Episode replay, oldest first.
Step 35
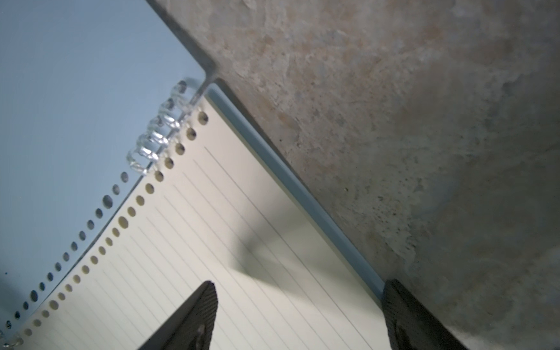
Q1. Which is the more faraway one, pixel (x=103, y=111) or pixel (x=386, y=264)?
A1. pixel (x=103, y=111)

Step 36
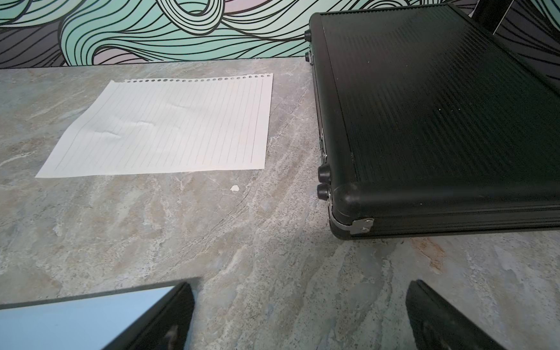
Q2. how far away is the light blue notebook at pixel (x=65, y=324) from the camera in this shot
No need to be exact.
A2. about 16 centimeters

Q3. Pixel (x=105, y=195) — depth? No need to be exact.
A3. about 22 centimeters

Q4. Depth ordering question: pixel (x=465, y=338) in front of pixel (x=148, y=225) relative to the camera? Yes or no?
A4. yes

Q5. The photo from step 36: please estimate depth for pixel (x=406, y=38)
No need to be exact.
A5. about 24 centimeters

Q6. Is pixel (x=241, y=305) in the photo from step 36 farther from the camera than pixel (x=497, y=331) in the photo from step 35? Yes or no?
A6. yes

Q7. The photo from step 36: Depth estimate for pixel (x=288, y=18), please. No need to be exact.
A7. about 36 centimeters

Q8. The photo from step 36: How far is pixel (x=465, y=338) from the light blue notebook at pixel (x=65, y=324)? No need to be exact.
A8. about 23 centimeters

